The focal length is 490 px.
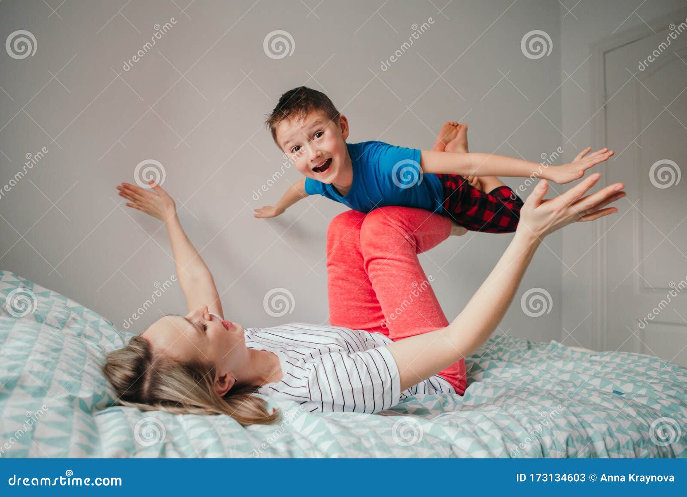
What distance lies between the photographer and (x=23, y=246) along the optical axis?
1.57 meters

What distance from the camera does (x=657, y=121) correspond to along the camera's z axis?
2443 mm

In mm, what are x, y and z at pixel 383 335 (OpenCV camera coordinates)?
(112, 243, 1381)

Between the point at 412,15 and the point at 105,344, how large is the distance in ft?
6.36

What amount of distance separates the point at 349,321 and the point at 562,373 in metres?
0.62

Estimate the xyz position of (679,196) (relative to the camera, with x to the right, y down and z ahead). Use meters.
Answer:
(1.63, -0.25, 2.39)

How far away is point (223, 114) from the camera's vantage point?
186 cm

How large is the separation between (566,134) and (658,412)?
2056mm

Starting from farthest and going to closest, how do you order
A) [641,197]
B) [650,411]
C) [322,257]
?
[641,197], [322,257], [650,411]

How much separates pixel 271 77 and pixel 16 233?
1.05 m

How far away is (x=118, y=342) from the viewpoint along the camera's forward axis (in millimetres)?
1271

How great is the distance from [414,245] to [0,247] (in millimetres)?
1293

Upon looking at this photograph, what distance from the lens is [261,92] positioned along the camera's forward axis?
6.35 feet

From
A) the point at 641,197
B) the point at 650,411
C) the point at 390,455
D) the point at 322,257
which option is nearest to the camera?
the point at 390,455

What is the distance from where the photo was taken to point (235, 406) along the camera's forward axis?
37.5 inches

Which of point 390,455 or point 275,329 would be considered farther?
point 275,329

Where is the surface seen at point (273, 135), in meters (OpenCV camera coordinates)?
(-0.21, -0.33, 1.45)

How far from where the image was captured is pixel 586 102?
8.82 ft

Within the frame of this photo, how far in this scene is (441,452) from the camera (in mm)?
789

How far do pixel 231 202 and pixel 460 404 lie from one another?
3.77ft

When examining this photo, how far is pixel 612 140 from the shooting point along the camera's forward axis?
8.56ft

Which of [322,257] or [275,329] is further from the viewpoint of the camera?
[322,257]

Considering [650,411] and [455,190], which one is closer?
[650,411]
